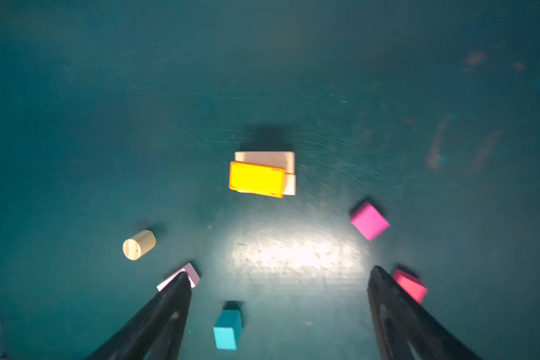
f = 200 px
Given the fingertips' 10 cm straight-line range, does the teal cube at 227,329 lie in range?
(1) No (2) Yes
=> 1
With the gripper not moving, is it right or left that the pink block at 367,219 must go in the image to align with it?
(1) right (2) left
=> 2
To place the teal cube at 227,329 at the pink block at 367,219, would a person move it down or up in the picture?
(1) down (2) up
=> 2
